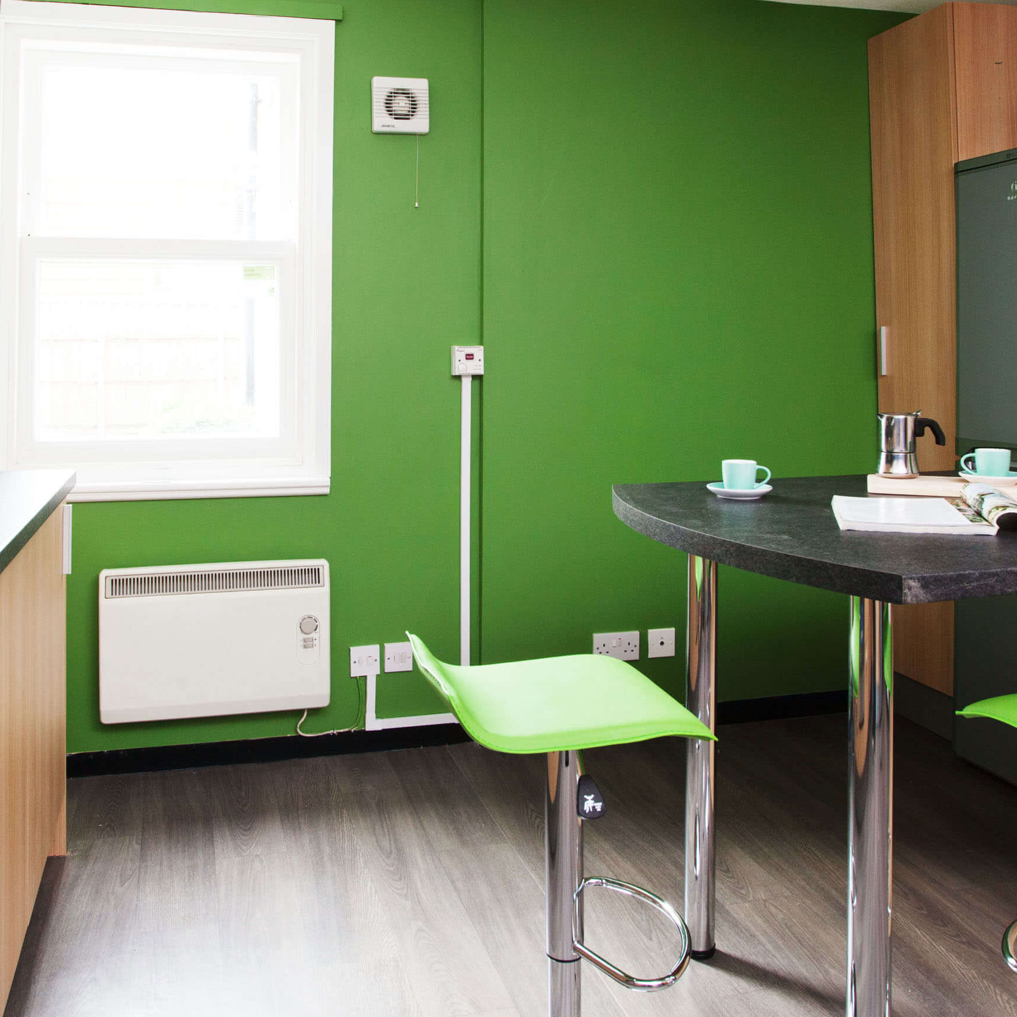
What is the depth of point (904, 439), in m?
2.01
